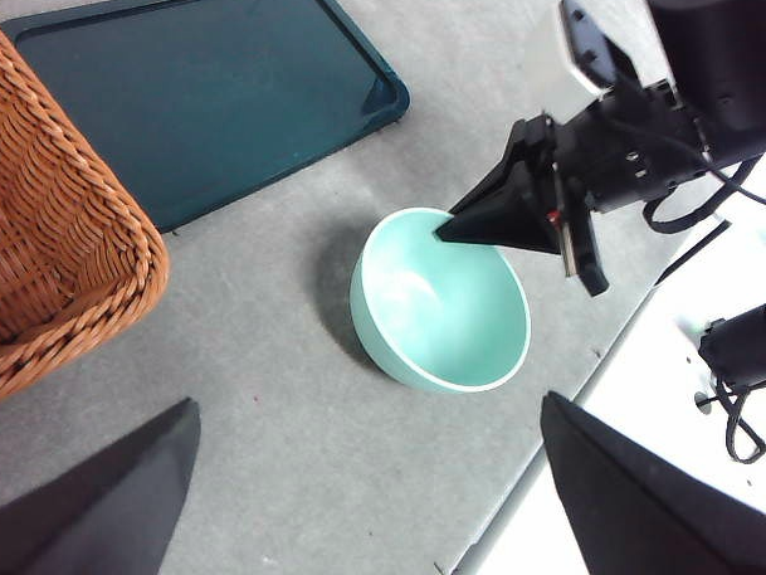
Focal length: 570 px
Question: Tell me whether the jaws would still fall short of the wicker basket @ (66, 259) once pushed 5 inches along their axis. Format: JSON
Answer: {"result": true}

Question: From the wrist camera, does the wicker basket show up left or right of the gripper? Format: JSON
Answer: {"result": "left"}

